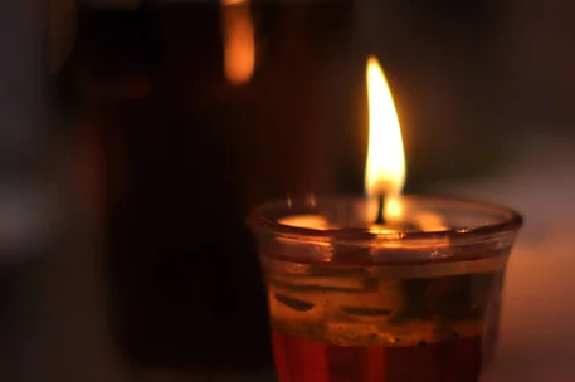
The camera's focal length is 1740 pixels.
(1) Before I go further, how long is the candle flame?
Solution: 1.6 in.
(2) Determine the physical width of the candle flame.
Solution: 0.3 in.
(3) camera to the glass rim distance pls
Solution: 15.3 in.
(4) From the image, estimate how long the glass rim really is.
Solution: 2.5 in.
